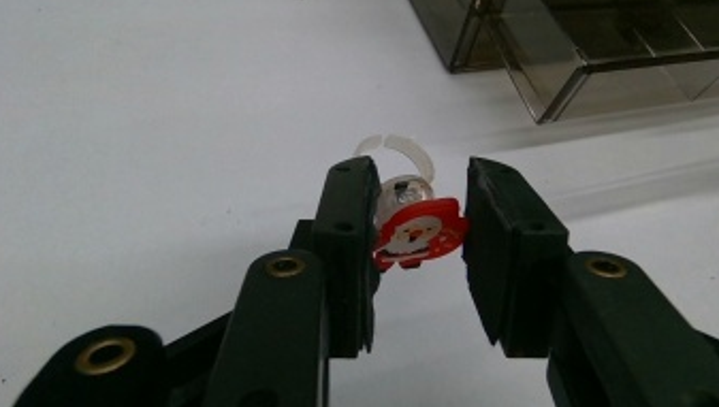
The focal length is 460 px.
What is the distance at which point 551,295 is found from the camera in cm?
8.0

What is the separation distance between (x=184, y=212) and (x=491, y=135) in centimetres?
13.6

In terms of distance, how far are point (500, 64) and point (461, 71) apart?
0.02 meters

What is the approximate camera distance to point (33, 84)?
0.20 meters

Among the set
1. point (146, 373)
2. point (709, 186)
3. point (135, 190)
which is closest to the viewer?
point (146, 373)

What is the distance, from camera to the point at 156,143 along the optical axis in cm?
19.1

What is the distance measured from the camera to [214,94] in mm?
209

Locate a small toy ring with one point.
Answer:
(421, 229)

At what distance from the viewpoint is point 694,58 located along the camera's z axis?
0.527ft

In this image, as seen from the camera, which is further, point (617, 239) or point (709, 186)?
point (709, 186)

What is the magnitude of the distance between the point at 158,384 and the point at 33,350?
11.2 cm

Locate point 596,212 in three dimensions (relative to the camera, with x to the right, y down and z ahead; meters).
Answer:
(0.103, 0.004, 0.195)

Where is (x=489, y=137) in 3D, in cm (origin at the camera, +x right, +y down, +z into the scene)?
(6.1, -3.1, 21.1)

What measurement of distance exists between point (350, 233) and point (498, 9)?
15.4 cm

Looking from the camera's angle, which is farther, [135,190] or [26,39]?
[26,39]

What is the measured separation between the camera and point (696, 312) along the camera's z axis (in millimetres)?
174

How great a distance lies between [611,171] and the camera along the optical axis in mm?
208

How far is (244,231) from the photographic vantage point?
0.17 meters
